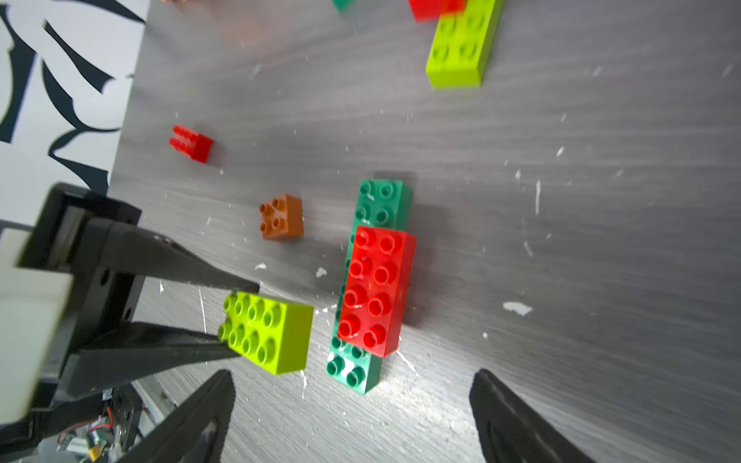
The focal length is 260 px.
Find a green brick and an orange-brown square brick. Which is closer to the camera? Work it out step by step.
Green brick: pixel (467, 31), depth ≈ 15.3 cm
Orange-brown square brick: pixel (281, 225), depth ≈ 21.7 cm
Compare the depths: 15.3 < 21.7
Closer: green brick
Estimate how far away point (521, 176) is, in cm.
14.6
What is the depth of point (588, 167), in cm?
13.0
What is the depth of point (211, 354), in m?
0.15
